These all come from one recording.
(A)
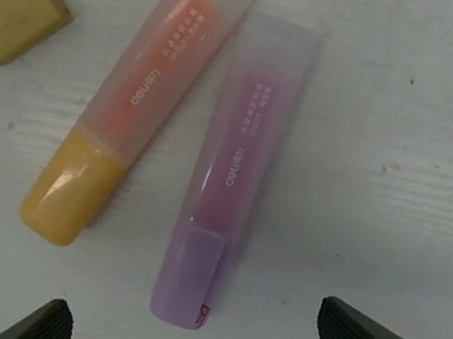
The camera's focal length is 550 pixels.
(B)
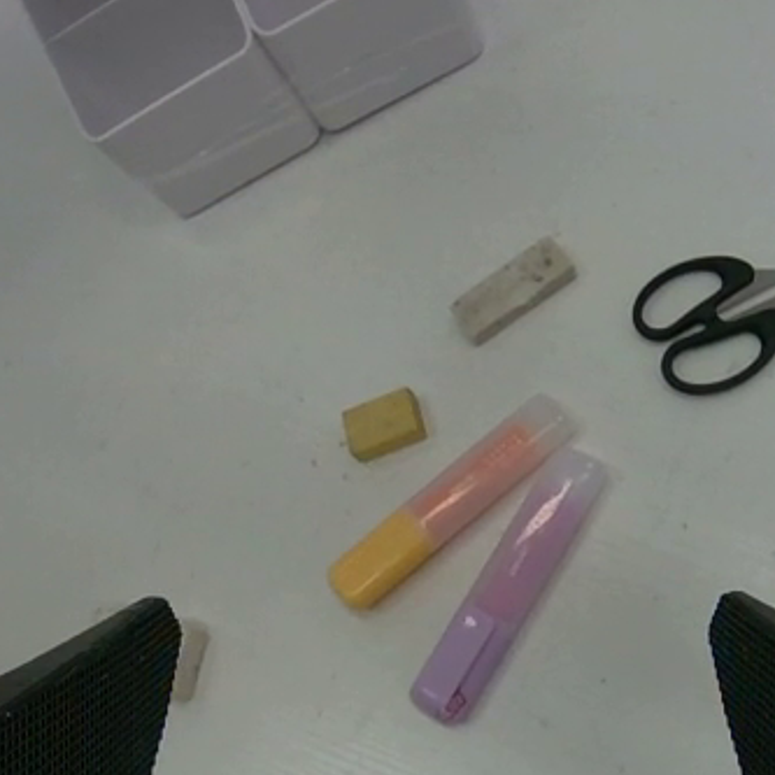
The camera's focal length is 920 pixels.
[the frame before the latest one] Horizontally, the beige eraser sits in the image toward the left.
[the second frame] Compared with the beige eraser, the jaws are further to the left in the image.
